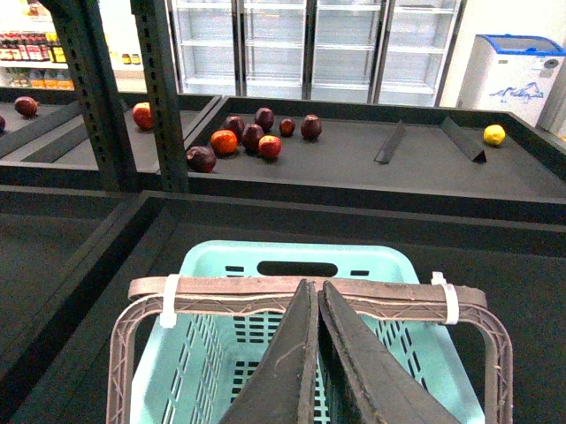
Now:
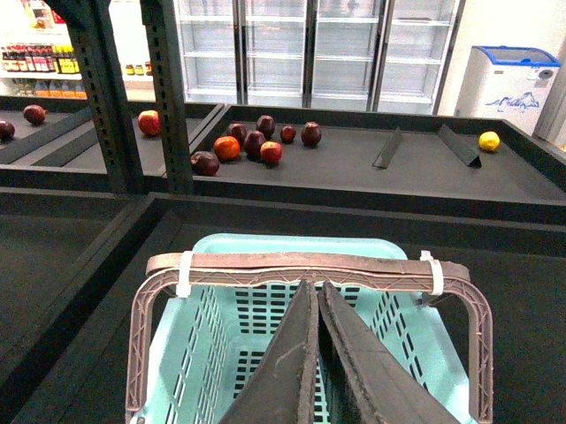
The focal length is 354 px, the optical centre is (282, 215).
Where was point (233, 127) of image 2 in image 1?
[230, 120]
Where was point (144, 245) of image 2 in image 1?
[137, 246]
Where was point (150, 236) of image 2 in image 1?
[143, 237]
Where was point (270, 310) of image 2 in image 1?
[267, 319]
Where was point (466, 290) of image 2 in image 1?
[483, 318]
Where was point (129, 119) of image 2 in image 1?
[120, 114]
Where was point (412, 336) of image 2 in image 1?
[419, 355]
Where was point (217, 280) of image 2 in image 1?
[205, 308]
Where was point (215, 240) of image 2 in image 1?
[208, 248]
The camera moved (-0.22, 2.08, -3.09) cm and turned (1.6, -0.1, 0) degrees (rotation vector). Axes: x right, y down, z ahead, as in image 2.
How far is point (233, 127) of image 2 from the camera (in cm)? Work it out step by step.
Match in image 1: (230, 120)
Lens distortion: small
Corrected for the turn = (230, 120) rotated by (-1.6, 0.1, 0) degrees = (231, 131)
Parallax in y = 131 − 127 = 4 px, too small to triangulate
Depth by eye ≈ 129.9 cm
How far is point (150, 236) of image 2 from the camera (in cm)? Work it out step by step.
Match in image 1: (143, 237)
Lens distortion: small
Corrected for the turn = (143, 237) rotated by (-1.6, 0.1, 0) degrees = (143, 247)
Parallax in y = 247 − 236 = 11 px
Pixels from centre = 247 − 215 = 32 px
Depth = (focal length × move down − pixels from centre × move ahead) ÷ parallax = (354 × 2.08 − 32 × (-3.09)) ÷ 11 = (736.32 − (-98.88)) ÷ 11 = 835.2 ÷ 11 = 75.9 cm
